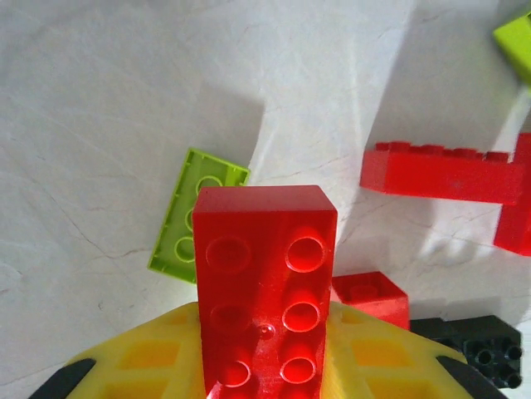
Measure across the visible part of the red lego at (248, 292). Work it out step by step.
Real size ≈ 3.0 cm
Opposite edges: (197, 292), (329, 292)
Apparent size = 329 - 197 = 132 px
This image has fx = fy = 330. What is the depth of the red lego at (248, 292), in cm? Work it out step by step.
Distance from the camera = focal length * real size / apparent size = 330 * 3.0 / 132 = 7.5 cm
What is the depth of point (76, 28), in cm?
15.5
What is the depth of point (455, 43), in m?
0.17
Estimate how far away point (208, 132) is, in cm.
16.6
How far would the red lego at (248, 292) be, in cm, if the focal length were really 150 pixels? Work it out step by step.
Distance from the camera = focal length * real size / apparent size = 150 * 3.0 / 132 = 3.4 cm
